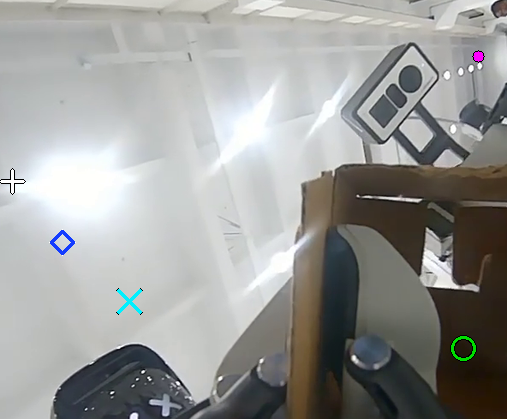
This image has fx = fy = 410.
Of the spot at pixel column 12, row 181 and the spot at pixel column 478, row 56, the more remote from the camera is the spot at pixel column 478, row 56.
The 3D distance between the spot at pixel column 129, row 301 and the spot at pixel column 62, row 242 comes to 81 centimeters.
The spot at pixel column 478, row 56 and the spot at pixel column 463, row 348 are 829 centimeters apart.
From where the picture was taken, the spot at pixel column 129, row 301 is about 407 centimeters away.
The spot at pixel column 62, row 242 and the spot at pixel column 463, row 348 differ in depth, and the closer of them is the spot at pixel column 463, row 348.
